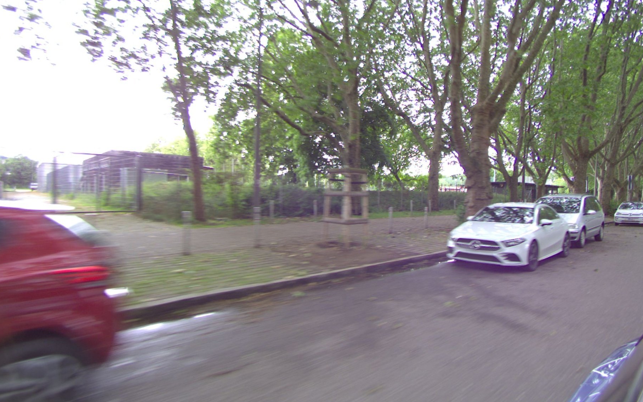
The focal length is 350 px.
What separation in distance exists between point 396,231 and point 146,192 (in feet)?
36.3

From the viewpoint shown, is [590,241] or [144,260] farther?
[590,241]

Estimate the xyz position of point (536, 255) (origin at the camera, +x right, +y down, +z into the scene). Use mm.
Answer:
(4588, 1127, 7521)

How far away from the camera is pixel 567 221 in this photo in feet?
30.5

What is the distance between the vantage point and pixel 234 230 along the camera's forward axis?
11730mm

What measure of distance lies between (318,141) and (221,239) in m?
17.9

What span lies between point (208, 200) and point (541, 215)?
1357 cm

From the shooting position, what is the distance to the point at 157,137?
6851cm

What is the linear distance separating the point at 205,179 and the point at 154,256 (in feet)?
25.2

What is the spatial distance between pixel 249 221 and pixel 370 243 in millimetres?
5969

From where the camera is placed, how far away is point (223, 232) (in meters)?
11.1

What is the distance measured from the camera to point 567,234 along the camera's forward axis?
9.23 m

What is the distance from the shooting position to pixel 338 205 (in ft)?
64.6

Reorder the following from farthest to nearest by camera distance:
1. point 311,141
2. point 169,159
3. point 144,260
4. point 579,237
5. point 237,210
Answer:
point 169,159
point 311,141
point 237,210
point 579,237
point 144,260

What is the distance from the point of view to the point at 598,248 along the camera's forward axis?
10.6 metres

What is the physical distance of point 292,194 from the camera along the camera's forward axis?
19318mm

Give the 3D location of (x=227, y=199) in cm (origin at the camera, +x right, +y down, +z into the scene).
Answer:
(-414, -5, 1538)

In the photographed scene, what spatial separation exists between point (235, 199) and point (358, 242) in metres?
7.90

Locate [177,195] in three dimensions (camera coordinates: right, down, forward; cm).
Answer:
(-668, -26, 1628)

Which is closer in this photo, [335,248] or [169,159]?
[335,248]

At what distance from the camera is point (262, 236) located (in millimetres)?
10683

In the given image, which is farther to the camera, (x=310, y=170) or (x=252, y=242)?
(x=310, y=170)

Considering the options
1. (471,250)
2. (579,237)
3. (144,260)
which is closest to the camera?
(144,260)
